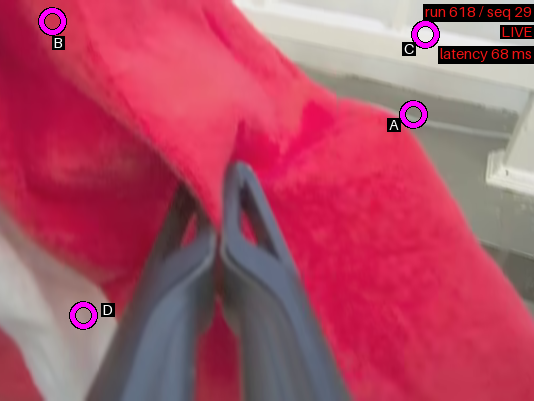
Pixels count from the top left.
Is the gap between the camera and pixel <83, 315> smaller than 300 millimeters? Yep
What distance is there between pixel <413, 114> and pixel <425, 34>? About 212 millimeters
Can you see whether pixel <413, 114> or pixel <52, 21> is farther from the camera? Pixel <413, 114>
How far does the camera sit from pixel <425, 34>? About 695 millimeters
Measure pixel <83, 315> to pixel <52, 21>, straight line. About 65 millimeters
